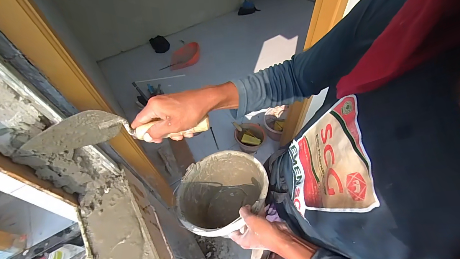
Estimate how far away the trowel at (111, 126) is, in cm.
36.8
